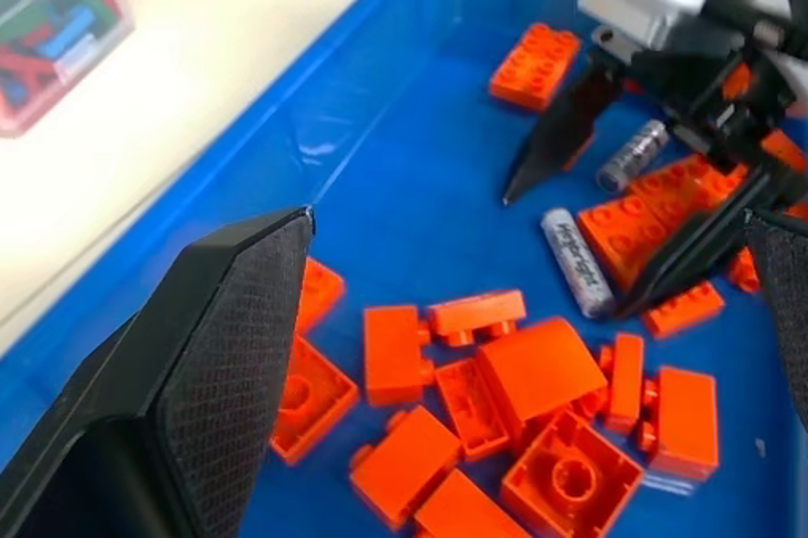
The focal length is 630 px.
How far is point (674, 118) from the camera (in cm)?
24.2
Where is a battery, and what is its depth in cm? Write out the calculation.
Pixel: (584, 274)
Edge pixels: (551, 211), (603, 315)
Size in the image = sqrt((603 - 551)^2 + (315 - 211)^2) = 116 px
Actual size ≈ 4.8 cm
Distance = focal length * actual size / size in the image = 630 * 4.8 / 116 = 26.1 cm
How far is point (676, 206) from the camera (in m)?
0.268
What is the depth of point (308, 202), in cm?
26.6
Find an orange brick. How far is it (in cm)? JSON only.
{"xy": [529, 75], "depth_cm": 32.6}
